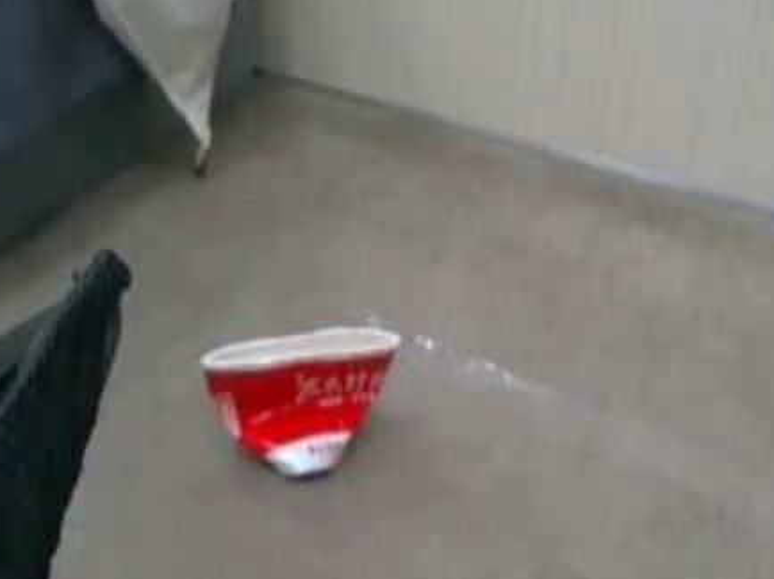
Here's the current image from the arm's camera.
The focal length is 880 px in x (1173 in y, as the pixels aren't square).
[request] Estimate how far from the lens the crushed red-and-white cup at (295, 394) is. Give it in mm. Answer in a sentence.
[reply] In this image, the depth of the crushed red-and-white cup at (295, 394) is roughly 721 mm.
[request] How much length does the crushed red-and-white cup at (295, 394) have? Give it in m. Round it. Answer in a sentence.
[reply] The longest side of the crushed red-and-white cup at (295, 394) is approximately 0.13 m.
